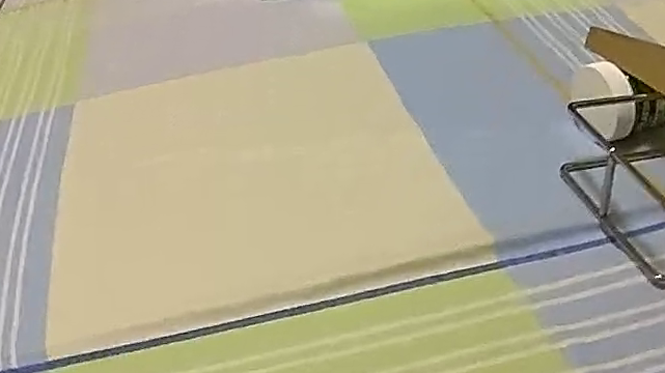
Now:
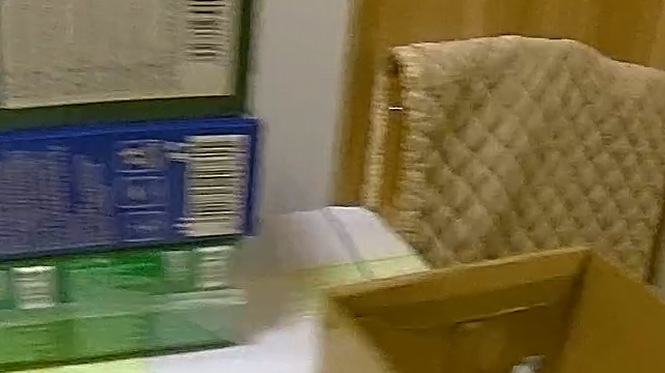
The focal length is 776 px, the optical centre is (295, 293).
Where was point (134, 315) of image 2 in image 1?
out of view
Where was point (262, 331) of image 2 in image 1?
out of view
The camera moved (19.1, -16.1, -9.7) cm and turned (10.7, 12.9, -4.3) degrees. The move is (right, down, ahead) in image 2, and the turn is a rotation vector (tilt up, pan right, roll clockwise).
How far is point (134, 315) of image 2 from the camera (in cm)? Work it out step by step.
Same point in image 1: out of view, so can't triangulate
Depth by eye ≈ 56.6 cm
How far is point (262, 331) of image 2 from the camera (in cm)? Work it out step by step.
Same point in image 1: out of view, so can't triangulate
Depth by eye ≈ 63.5 cm
